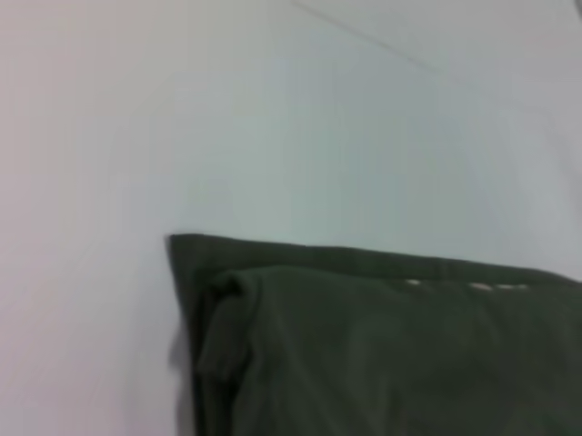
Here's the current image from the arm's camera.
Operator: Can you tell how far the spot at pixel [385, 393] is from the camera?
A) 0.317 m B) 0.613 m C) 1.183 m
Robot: A
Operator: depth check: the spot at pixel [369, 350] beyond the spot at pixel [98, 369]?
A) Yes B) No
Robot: A
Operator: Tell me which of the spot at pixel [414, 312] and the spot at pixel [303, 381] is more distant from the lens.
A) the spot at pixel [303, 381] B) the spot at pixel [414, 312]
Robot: B
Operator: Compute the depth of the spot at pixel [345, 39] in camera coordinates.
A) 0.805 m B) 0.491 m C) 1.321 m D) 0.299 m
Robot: B
